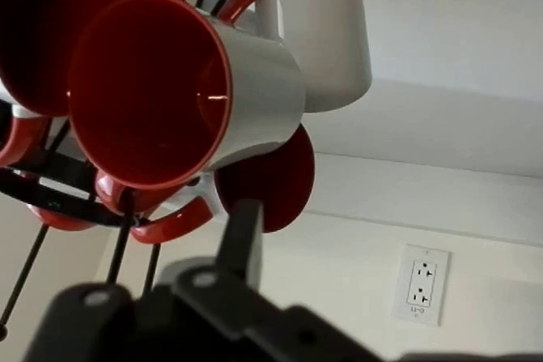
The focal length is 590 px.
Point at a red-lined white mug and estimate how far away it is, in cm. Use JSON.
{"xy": [187, 87], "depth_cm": 34.4}
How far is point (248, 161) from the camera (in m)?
0.425
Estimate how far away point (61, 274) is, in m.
0.965
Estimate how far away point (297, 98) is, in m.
0.344
